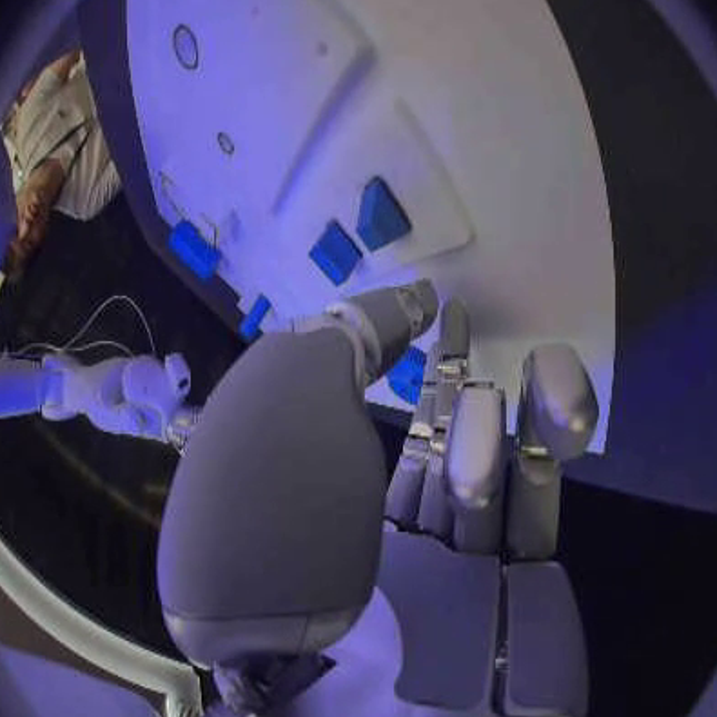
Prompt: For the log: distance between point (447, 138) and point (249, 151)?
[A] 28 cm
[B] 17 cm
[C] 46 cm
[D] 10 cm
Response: D

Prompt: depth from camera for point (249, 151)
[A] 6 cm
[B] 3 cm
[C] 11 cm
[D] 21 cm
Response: C

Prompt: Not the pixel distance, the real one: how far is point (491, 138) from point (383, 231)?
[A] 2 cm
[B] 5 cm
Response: B

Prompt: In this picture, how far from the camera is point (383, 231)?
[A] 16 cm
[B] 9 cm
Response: B

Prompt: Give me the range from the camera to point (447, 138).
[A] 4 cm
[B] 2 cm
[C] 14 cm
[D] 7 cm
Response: D

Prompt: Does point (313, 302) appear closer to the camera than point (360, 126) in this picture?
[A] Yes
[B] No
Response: B

